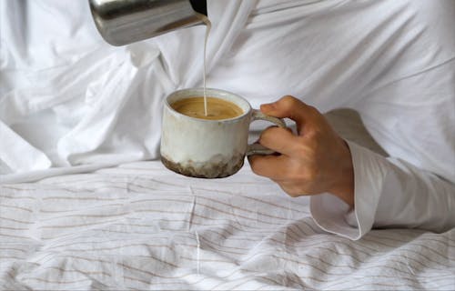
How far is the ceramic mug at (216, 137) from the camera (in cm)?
109.9
